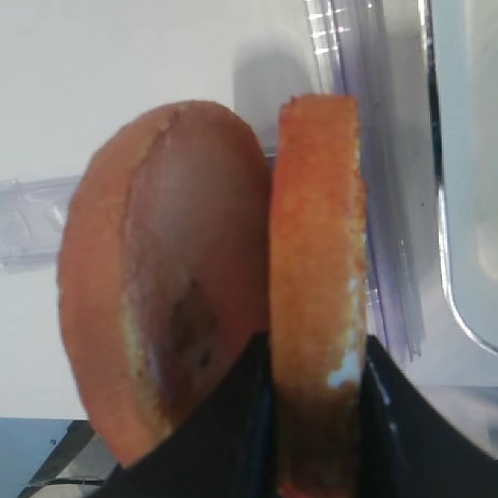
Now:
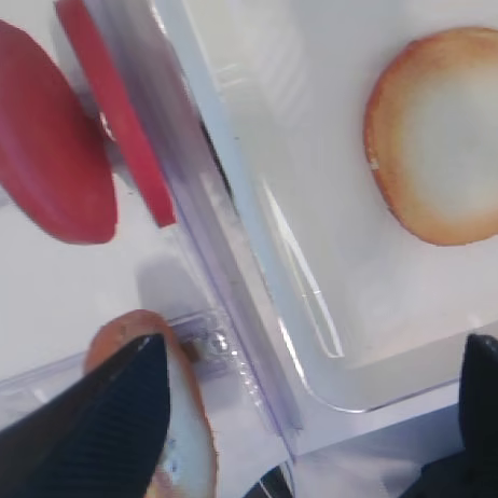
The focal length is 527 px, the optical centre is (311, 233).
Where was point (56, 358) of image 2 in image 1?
hidden
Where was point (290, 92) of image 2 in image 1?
out of view
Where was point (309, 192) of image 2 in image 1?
out of view
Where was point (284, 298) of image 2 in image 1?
[450, 154]
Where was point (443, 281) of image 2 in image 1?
out of view
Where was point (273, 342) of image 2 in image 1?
[414, 221]
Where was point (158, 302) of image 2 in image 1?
[260, 119]
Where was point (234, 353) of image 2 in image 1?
hidden
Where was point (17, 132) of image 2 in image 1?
out of view
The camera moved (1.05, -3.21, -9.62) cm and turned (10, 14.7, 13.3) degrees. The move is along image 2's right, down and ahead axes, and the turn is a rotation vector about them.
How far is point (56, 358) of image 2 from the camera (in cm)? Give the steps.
Match in image 1: hidden, so can't triangulate
Estimated depth ~ 26.7 cm
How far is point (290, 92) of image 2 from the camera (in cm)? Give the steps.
Match in image 1: out of view, so can't triangulate
Estimated depth ~ 23.5 cm
